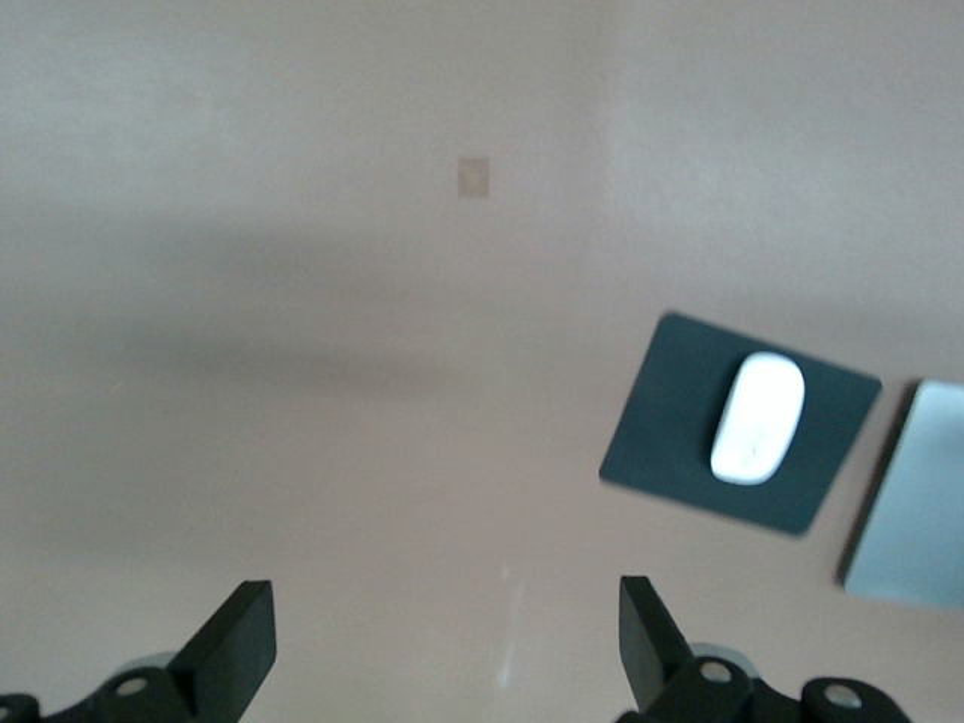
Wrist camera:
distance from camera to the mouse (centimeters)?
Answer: Estimated at 48.1 centimetres.
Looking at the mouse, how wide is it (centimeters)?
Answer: 6.4 centimetres
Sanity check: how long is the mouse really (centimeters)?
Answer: About 11.7 centimetres, I think.
